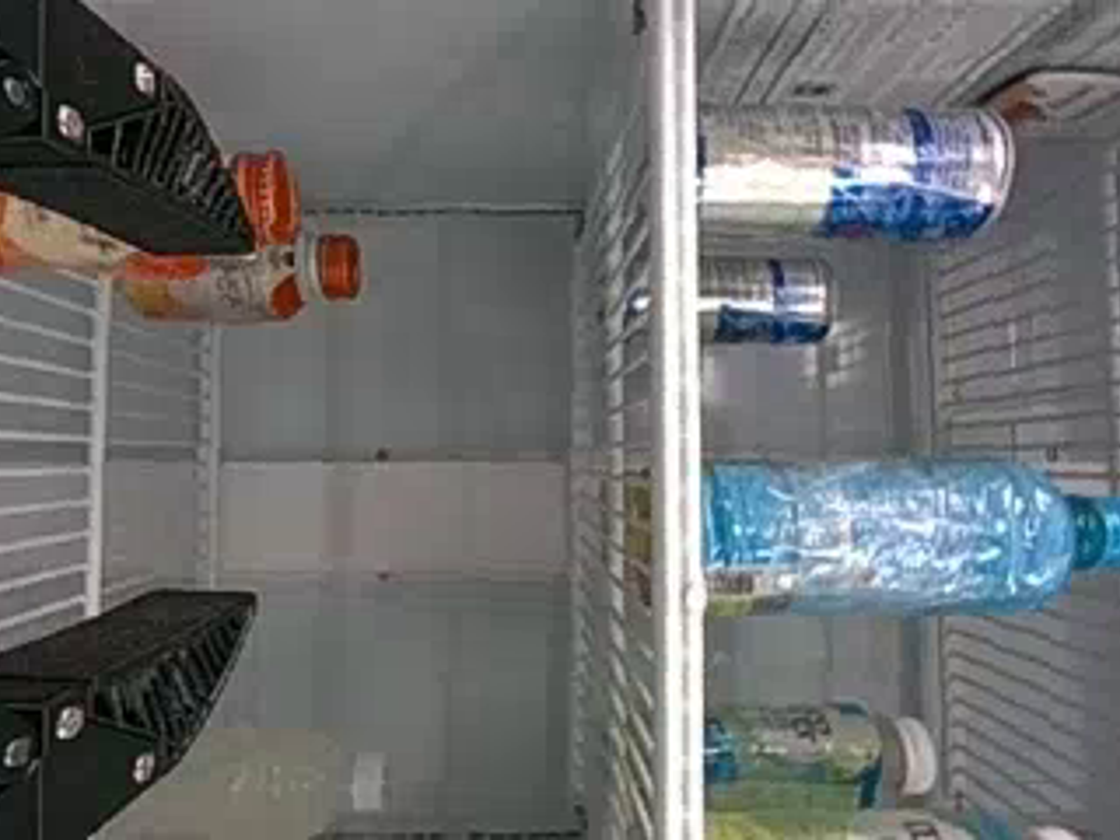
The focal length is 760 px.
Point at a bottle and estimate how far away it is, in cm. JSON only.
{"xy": [897, 537], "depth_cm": 29.0}
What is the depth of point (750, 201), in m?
0.291
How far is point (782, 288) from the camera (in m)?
0.437
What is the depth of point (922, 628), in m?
0.587
